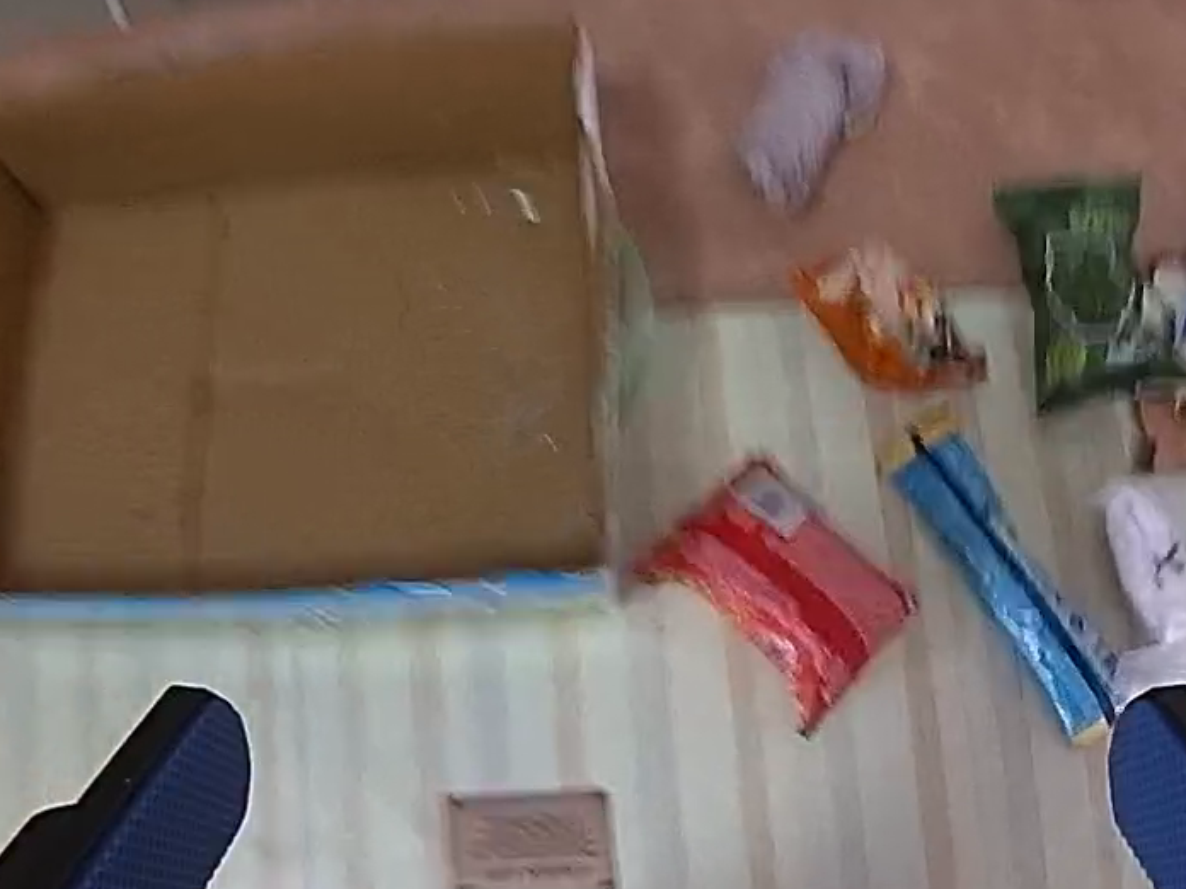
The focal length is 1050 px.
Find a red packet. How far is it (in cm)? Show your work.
Pixel: (782, 593)
Endpoints: (696, 506), (866, 671)
Size in the image = √((866 - 696)² + (671 - 506)²) = 237 px
True size ≈ 10.6 cm
Depth = focal length × true size / size in the image = 1050 × 10.6 / 237 = 47.0 cm
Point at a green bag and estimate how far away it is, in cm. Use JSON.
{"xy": [1081, 293], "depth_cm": 50.0}
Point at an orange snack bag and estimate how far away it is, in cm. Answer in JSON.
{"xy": [885, 319], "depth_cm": 47.8}
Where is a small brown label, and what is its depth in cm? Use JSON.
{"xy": [530, 843], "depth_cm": 43.0}
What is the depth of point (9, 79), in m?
0.558
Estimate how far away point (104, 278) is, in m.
0.504
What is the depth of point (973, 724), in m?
0.455
